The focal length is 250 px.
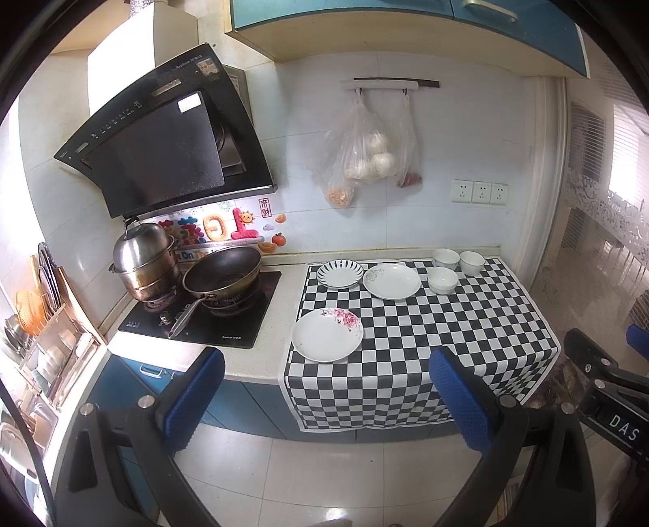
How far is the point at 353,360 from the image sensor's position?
24.95 inches

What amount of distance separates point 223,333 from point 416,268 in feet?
2.49

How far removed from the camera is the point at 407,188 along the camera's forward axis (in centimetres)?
84.5

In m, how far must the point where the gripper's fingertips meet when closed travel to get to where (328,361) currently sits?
0.54

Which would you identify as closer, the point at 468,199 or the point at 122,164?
the point at 122,164

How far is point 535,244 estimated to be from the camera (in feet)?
2.35

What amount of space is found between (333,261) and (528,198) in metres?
0.87

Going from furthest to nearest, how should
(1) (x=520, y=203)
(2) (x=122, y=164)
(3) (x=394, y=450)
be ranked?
(3) (x=394, y=450) > (1) (x=520, y=203) > (2) (x=122, y=164)

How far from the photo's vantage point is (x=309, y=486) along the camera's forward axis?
87.8cm

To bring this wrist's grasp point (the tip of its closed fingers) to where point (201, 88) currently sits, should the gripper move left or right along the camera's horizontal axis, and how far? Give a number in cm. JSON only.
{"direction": "left", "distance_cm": 31.1}

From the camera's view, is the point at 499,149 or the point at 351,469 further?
the point at 351,469

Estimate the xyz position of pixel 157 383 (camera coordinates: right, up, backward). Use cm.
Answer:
(-68.7, -45.7, -79.3)

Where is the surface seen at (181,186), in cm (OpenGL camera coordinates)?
(-45.9, 28.3, -67.9)

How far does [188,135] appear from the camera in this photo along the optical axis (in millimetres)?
564

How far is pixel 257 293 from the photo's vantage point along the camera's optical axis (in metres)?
0.93

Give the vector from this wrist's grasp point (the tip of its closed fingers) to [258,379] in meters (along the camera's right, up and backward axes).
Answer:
(-0.180, -0.257, -0.497)

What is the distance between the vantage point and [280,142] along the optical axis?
0.79 meters

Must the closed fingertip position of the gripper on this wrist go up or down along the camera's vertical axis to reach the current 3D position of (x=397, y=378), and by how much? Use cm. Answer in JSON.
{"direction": "down", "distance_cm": 23.0}

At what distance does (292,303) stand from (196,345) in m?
0.37

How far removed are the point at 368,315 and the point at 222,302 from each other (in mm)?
483

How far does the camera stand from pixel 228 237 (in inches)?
41.75

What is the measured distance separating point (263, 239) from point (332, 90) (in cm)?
66.5

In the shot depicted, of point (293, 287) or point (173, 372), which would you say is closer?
point (173, 372)

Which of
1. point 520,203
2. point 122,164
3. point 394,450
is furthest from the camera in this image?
point 394,450

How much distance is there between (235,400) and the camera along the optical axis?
29.51 inches

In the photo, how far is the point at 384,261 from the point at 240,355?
2.174ft

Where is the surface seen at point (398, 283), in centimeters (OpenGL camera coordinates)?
(27.5, -3.6, -88.7)
